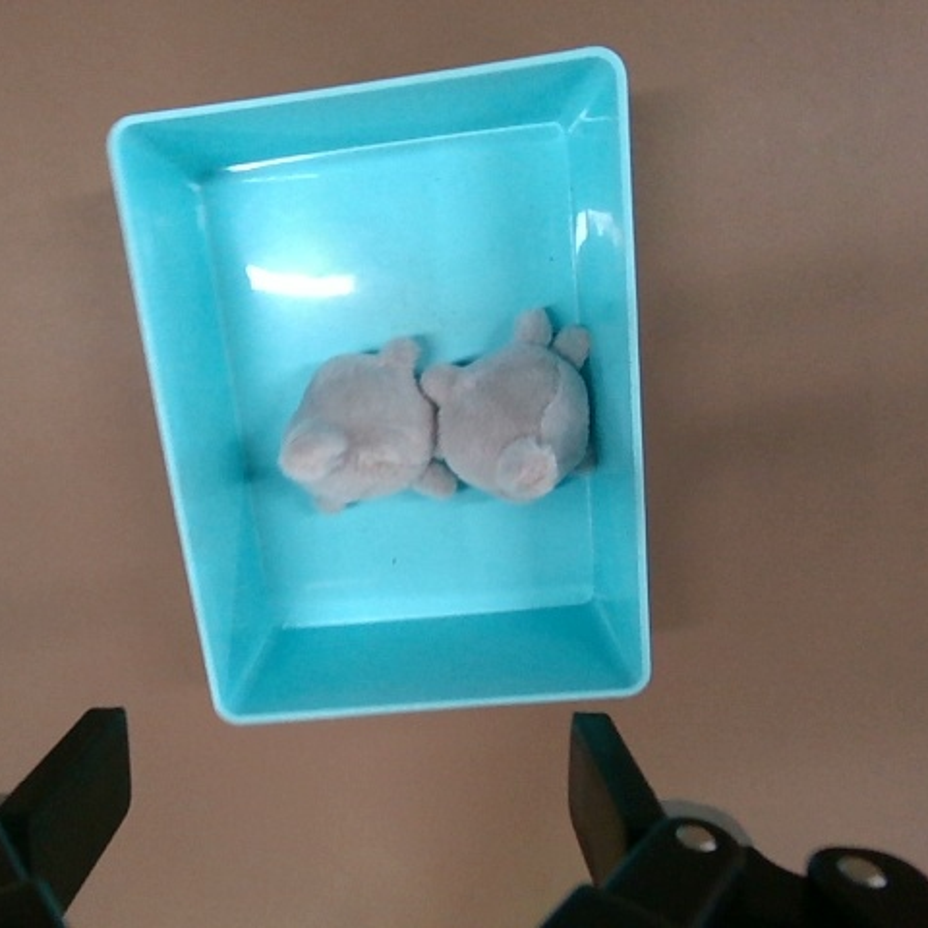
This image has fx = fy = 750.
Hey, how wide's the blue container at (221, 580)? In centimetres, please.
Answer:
About 24.4 centimetres.
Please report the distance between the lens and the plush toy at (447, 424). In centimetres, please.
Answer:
About 42.9 centimetres.
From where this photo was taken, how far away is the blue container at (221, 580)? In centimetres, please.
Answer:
About 43.8 centimetres.
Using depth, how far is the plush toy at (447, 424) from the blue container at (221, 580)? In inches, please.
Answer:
About 6.3 inches.
